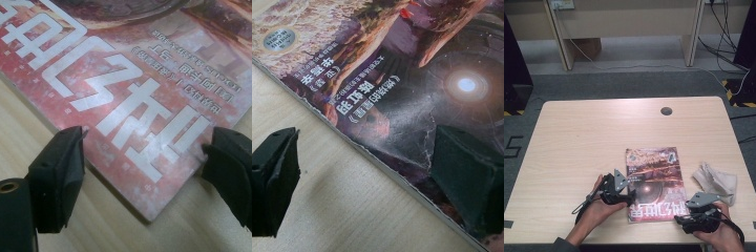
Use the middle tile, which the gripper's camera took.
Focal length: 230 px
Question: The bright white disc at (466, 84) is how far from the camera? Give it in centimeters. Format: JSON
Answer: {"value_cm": 13.1}

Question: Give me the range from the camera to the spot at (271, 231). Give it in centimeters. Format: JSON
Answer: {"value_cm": 6.5}

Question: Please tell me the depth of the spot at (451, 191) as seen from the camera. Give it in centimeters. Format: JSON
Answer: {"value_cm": 8.5}

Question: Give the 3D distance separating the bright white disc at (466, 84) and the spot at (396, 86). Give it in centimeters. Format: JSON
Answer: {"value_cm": 3.8}

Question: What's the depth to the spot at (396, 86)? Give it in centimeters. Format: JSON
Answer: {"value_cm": 13.3}

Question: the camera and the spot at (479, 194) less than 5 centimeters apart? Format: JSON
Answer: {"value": false}

